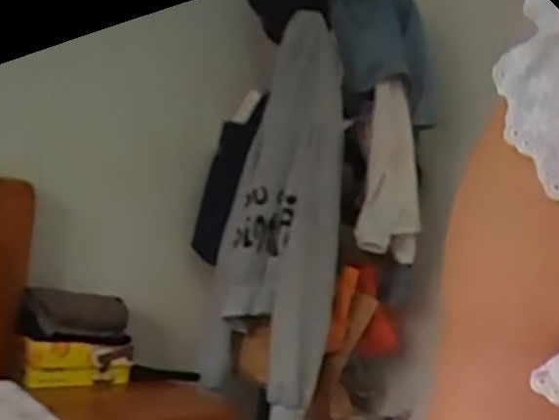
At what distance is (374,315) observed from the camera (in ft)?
6.03

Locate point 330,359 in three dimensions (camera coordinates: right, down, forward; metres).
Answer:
(0.126, 0.371, 1.746)

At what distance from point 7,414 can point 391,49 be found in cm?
117.2

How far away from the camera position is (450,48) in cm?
182.4

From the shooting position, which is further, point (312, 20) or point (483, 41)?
point (483, 41)

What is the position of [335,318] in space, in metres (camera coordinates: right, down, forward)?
(0.136, 0.266, 1.726)

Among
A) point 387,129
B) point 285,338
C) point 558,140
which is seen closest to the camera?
point 558,140

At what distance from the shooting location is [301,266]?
1.60 m

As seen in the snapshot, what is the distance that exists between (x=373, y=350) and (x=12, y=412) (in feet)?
3.06

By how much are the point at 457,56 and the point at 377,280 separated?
2.028 ft

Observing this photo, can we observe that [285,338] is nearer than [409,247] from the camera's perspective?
Yes

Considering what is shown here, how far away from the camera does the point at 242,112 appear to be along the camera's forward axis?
5.849ft

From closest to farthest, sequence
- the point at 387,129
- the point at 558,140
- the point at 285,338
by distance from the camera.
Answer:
1. the point at 558,140
2. the point at 285,338
3. the point at 387,129

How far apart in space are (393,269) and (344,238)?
0.22 metres

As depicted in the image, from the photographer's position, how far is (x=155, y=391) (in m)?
1.73

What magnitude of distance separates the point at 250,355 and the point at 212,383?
0.391 ft

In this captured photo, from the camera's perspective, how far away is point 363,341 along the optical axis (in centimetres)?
185.6

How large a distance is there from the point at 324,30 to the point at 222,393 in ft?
3.06

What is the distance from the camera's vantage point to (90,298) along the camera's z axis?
1.99 m

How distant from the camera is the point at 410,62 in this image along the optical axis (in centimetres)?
174.3

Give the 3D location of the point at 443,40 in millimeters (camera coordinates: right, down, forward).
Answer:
(419, -433, 1814)

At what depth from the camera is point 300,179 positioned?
1.63 meters

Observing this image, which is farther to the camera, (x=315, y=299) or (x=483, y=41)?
(x=483, y=41)
